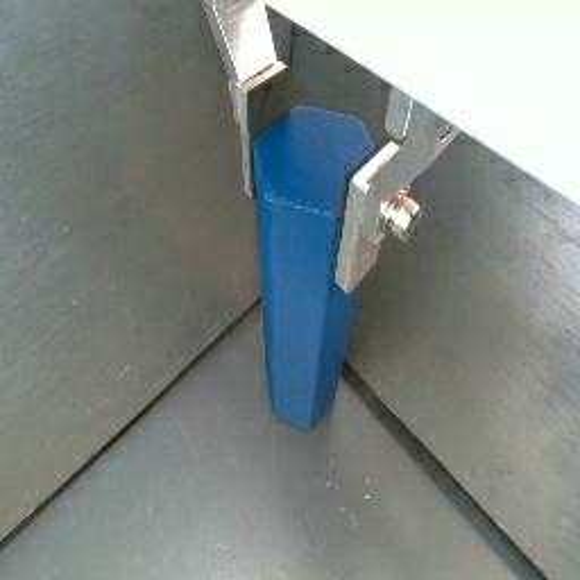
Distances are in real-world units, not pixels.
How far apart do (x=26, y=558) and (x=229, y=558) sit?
0.395 feet

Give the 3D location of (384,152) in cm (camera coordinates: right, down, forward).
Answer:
(3.1, -3.2, 10.8)

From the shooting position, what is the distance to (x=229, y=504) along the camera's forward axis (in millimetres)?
220

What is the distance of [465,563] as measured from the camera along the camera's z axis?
7.95 inches

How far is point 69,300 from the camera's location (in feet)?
0.715

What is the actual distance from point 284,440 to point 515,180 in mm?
185

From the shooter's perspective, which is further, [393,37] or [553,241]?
[553,241]

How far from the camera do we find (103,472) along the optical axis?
0.754 ft

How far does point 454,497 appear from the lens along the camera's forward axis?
0.219m

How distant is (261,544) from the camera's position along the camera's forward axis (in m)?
0.209

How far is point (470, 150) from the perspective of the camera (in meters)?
0.217

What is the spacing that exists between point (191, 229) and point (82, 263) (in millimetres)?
72

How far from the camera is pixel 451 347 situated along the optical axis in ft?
0.710

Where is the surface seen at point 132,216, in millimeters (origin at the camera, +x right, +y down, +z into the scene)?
(-100, -38, 235)

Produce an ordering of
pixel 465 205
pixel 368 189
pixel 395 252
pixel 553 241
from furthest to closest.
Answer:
pixel 395 252, pixel 465 205, pixel 553 241, pixel 368 189

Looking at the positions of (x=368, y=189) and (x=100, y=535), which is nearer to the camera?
(x=368, y=189)

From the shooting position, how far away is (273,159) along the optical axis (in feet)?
0.442

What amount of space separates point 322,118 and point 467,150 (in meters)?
0.120

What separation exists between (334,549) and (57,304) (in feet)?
0.654

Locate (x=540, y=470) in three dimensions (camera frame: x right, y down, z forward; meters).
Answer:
(0.140, 0.073, 0.191)

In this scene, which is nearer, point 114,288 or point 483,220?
point 483,220

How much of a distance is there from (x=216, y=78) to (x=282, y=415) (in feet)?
0.616

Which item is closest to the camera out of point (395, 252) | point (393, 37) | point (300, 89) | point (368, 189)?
point (393, 37)
